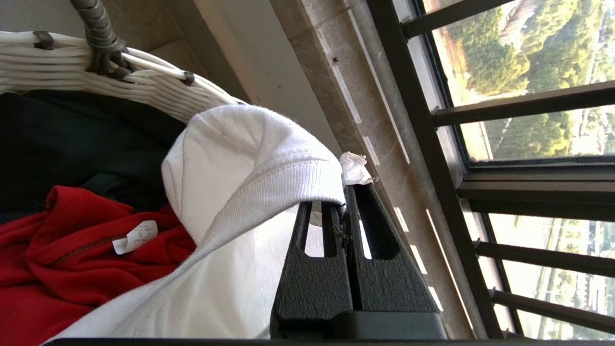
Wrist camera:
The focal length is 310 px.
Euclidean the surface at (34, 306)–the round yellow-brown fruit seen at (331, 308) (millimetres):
not in frame
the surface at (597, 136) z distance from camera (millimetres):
393
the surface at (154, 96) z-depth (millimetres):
204
